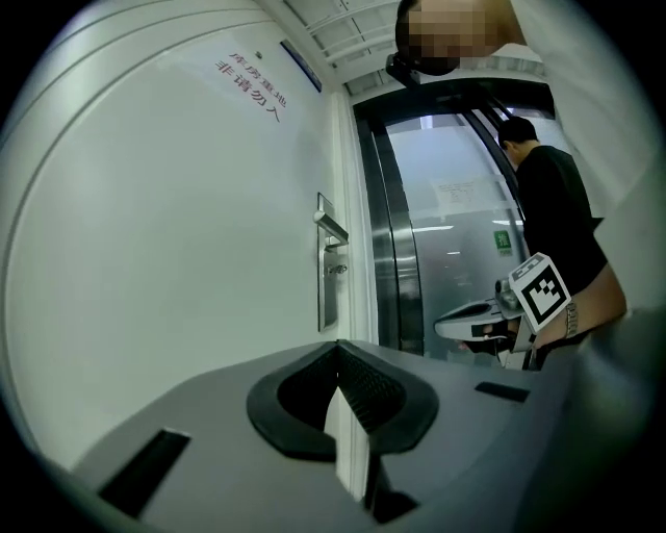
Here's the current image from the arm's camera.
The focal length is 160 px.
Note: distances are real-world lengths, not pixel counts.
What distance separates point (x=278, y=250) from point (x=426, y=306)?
70.5 cm
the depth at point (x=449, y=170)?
67.6 cm
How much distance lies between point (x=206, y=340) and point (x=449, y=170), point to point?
112.3 cm
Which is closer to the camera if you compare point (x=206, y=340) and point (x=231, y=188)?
Point (x=206, y=340)
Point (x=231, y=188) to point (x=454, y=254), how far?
83.4 cm
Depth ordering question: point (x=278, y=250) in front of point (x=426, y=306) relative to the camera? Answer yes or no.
Yes
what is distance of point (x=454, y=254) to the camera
62.9 cm
